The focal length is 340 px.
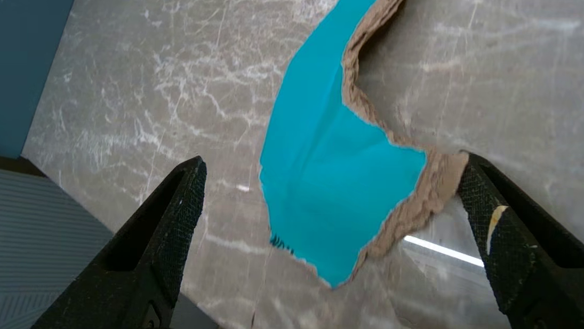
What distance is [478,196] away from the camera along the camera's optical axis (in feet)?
0.319

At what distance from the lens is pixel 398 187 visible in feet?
0.436

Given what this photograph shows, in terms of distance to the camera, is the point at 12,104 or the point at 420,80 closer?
the point at 420,80

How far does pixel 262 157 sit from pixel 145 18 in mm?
261

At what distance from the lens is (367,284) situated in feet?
0.434

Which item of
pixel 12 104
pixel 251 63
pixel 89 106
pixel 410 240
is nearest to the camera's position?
pixel 410 240

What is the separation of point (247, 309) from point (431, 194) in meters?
0.106

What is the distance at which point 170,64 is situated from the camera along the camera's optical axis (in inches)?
11.65

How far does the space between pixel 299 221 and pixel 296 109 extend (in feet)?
0.170

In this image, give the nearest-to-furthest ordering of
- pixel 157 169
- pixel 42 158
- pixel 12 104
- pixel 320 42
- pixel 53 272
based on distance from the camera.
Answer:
pixel 320 42 → pixel 157 169 → pixel 42 158 → pixel 12 104 → pixel 53 272

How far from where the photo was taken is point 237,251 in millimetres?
185

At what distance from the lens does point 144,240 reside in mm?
87

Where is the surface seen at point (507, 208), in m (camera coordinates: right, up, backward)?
(0.054, -0.011, -0.084)

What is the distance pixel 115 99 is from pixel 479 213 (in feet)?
1.183

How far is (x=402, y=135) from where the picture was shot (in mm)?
144

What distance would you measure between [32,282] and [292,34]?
93.8 centimetres

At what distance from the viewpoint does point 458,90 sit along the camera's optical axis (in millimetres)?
134

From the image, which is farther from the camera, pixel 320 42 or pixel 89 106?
pixel 89 106

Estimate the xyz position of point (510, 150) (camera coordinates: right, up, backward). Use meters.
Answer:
(0.075, 0.005, -0.115)

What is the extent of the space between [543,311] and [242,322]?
0.136 meters

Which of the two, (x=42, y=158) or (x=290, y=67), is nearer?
(x=290, y=67)

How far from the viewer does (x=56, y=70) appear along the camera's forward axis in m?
0.548

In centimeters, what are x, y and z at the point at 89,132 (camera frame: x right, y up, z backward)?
(-22.5, 3.5, -38.7)
